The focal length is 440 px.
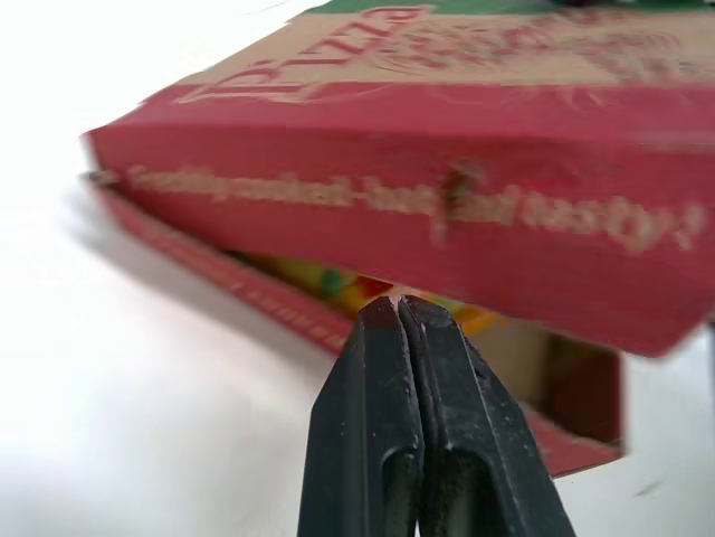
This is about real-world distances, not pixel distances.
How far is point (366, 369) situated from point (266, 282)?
0.347ft

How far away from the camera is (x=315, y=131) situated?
0.111 metres

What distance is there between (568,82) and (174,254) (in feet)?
0.510

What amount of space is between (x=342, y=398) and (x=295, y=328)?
0.122m

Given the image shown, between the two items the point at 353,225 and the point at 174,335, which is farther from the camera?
the point at 174,335

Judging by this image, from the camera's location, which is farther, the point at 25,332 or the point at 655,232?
the point at 25,332

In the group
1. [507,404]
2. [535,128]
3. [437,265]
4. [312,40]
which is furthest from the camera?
[312,40]

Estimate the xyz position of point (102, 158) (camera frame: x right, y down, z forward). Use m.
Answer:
(-0.096, -0.041, 0.164)

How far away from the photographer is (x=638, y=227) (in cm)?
8.4

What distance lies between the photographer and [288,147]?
0.118m

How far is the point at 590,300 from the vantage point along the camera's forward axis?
0.096 metres

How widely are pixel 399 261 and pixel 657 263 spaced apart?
0.058 m

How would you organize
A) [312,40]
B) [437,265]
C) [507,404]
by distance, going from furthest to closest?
[312,40] > [437,265] > [507,404]

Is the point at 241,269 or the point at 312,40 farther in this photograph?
the point at 312,40

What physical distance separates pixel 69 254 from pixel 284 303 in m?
0.092

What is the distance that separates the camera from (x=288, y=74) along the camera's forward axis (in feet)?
0.539

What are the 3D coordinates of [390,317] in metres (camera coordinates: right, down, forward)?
(0.006, 0.009, 0.083)

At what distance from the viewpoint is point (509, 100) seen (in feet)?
0.346

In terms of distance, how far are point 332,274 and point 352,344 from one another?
0.090 meters

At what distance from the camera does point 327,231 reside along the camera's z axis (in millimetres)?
128

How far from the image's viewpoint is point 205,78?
0.182m

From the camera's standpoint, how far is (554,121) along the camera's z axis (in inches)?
3.58

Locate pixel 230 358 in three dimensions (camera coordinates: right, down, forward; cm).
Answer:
(-5.2, 3.6, 17.8)
